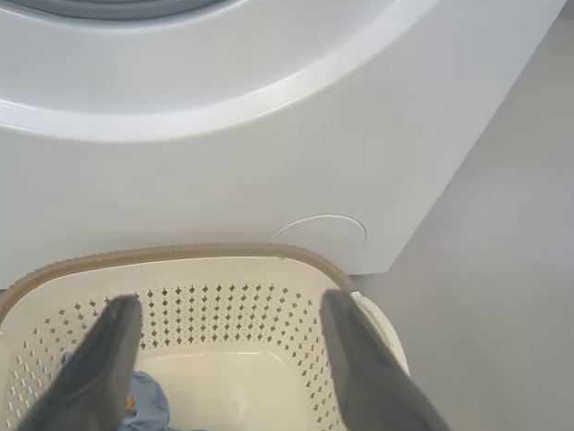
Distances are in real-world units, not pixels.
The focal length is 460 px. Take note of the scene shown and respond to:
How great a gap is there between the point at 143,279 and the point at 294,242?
149mm

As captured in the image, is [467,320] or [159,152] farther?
[467,320]

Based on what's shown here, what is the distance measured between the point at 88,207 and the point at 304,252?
0.173 meters

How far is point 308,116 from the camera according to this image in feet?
1.030

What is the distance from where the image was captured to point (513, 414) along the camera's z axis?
1.517 feet

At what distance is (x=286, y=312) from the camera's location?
0.416 metres

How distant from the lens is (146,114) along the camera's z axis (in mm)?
298

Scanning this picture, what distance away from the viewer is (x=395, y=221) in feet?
1.447

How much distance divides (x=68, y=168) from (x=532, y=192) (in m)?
0.625

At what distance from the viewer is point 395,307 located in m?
0.509

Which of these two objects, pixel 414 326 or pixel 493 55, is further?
pixel 414 326

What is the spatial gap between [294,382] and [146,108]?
11.11 inches

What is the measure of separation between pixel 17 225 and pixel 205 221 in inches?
5.87

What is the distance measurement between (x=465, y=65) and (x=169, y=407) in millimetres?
357

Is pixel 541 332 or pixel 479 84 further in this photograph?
pixel 541 332

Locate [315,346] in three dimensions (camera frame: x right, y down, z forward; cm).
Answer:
(2.5, 11.7, 40.8)

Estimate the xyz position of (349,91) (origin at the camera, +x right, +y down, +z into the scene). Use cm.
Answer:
(4.0, -8.1, 30.3)

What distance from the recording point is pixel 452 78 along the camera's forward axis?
314mm

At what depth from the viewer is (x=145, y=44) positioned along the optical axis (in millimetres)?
266

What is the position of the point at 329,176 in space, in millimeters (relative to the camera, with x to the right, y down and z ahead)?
(33, -31, 367)

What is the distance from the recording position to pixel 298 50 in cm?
28.8
